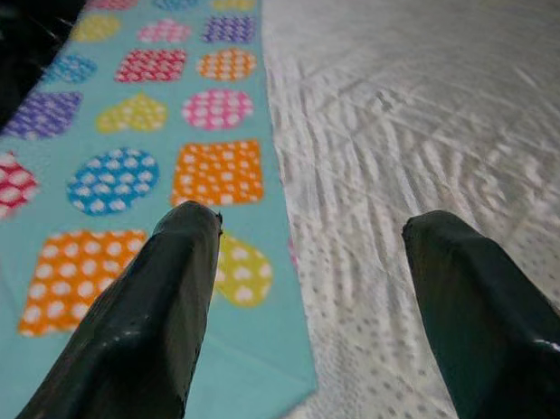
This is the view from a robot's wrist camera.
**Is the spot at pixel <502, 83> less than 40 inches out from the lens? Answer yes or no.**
Yes.

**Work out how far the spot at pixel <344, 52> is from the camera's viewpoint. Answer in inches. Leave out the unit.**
32.5

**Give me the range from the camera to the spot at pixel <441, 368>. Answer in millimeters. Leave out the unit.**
83

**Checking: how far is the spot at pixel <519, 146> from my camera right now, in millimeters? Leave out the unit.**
618

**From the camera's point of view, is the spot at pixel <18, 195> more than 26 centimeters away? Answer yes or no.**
Yes.

